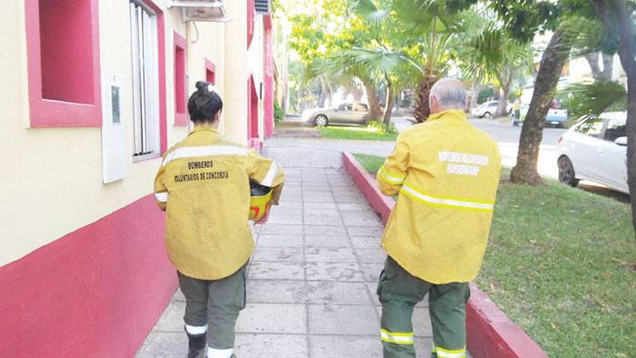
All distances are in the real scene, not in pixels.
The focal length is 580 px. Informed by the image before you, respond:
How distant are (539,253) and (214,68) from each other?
4.29m

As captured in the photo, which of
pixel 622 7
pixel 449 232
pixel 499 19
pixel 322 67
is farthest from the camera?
pixel 322 67

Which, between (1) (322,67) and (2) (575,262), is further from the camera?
(1) (322,67)

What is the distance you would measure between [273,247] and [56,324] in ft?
13.0

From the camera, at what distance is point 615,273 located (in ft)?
16.4

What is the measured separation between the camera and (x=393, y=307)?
10.2 ft

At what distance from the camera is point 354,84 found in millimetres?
16984

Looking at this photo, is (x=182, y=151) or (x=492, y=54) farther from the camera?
(x=492, y=54)

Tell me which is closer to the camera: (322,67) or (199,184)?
(199,184)

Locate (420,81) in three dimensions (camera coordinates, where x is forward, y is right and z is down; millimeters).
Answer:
(9969, 1763, -1669)

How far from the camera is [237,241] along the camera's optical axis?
10.1ft

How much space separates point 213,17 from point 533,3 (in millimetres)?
3622

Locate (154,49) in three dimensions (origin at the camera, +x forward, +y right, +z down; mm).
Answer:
(4289, -1209, -953)

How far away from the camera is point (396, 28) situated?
10094 millimetres

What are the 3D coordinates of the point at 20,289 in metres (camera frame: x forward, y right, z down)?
(2.18, -1.11, 0.41)

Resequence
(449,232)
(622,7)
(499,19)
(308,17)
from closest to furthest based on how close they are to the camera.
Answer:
1. (449,232)
2. (622,7)
3. (499,19)
4. (308,17)

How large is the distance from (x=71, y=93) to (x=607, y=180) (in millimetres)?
9708

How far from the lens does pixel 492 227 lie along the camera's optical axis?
263 inches

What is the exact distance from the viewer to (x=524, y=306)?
13.8 feet

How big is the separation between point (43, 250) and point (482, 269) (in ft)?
12.3

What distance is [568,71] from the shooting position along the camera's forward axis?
1773 inches

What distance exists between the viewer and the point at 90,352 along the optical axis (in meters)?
2.91

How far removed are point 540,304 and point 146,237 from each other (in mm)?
2838
